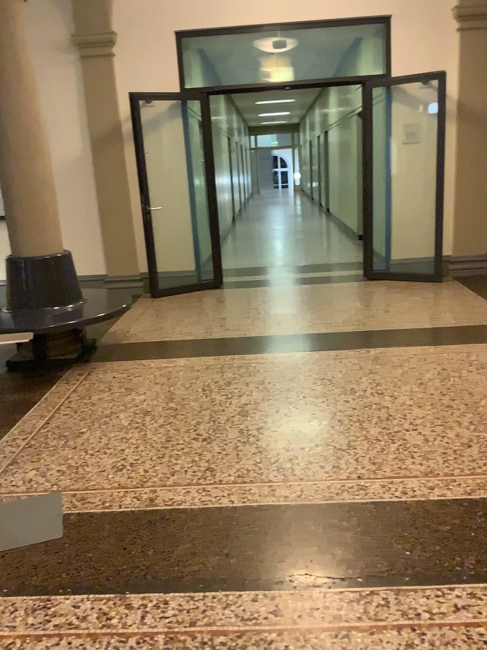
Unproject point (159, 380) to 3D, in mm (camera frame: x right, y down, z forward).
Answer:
(-597, 394, 4283)

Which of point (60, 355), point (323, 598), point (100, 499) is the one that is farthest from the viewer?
point (60, 355)

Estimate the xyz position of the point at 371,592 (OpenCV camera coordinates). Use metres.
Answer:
(0.44, 0.92, 2.08)

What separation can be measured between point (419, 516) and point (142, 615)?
118cm

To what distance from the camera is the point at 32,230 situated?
4.75 metres

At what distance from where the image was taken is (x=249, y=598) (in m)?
2.10

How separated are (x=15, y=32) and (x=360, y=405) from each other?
3663mm

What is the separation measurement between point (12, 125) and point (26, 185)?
0.44 metres

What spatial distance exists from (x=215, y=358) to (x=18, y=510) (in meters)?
2.20

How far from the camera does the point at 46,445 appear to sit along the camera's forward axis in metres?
3.39

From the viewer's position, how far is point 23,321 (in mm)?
4700

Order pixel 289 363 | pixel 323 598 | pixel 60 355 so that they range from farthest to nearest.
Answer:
pixel 60 355 > pixel 289 363 > pixel 323 598

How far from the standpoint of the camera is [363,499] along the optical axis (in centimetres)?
265

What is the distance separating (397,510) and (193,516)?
869 mm

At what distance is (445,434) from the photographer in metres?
3.19

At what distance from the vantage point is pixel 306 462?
9.89 feet

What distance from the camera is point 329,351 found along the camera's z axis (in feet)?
15.2

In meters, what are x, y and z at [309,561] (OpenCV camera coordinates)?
(0.25, 0.88, 2.26)

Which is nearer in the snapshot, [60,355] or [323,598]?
[323,598]

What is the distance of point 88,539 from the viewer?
2494mm

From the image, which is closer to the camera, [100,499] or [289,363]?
[100,499]

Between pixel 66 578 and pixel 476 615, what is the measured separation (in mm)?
1440
